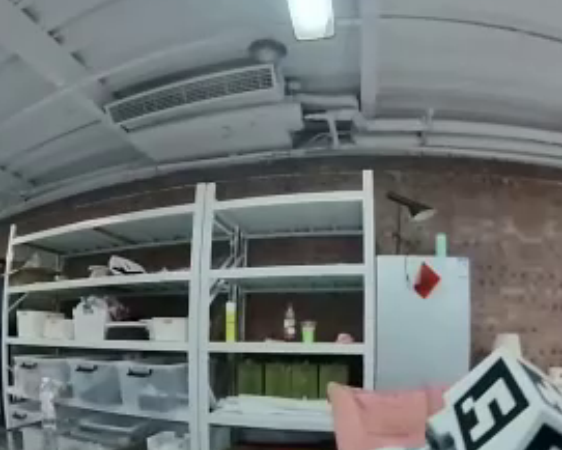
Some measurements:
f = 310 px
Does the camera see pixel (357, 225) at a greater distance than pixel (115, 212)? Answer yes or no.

No.

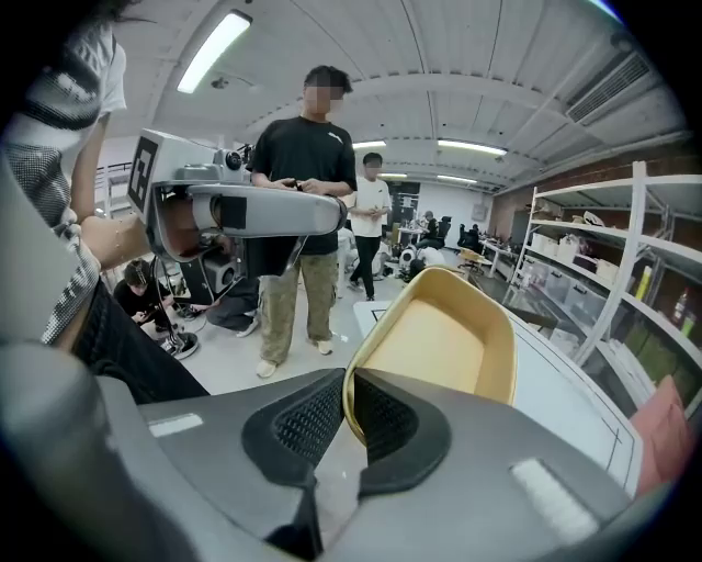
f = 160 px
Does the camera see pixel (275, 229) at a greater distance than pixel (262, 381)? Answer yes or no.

No.

